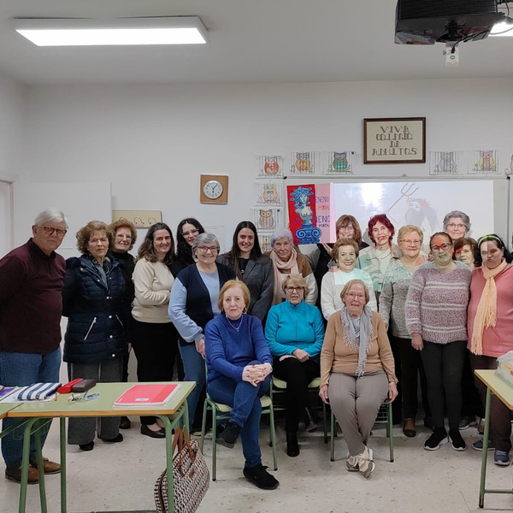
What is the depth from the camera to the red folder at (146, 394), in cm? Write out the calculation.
Opposite edges: (114, 404), (178, 385)
Actual size parallel to the image plane ~ 30.5 cm
Size in pixels = sqrt((178 - 114)**2 + (404 - 385)**2) = 67 px
Focal length ~ 510 px
Distance = focal length * actual size / size in pixels = 510 * 30.5 / 67 = 232.2 cm
